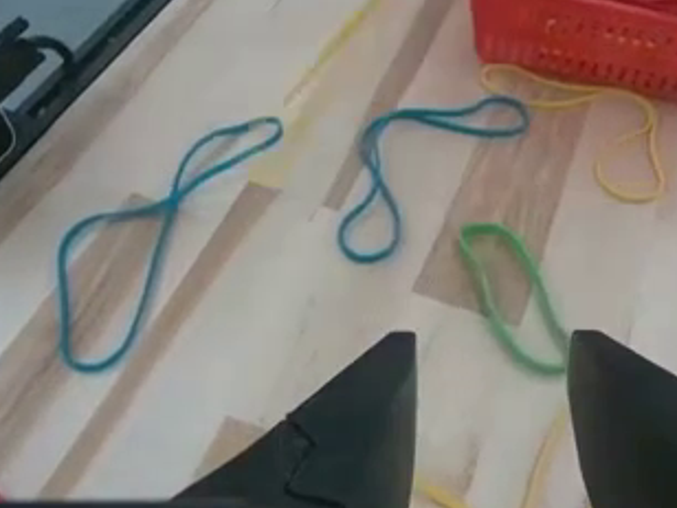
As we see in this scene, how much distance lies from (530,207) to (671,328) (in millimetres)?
81

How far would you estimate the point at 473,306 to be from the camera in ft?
0.95

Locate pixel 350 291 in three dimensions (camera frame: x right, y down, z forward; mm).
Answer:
(6, 15, 294)

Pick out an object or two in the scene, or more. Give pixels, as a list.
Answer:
- green band (508,293)

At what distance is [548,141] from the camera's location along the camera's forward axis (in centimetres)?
34.0

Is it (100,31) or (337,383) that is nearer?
(337,383)

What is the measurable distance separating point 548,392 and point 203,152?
0.611 ft

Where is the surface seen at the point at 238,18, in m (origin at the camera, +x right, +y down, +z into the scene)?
(-0.052, -0.127, 0.390)

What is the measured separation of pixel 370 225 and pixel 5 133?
15.9cm

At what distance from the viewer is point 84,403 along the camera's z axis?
10.61 inches

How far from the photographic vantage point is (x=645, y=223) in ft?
1.02

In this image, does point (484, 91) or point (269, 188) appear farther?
point (484, 91)

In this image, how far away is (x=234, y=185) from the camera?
0.33m

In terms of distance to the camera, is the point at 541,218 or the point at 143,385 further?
the point at 541,218

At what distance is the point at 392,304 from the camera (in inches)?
11.42

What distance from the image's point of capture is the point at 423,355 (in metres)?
0.28

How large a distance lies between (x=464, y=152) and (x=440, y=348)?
0.10m

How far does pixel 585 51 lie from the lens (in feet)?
1.14
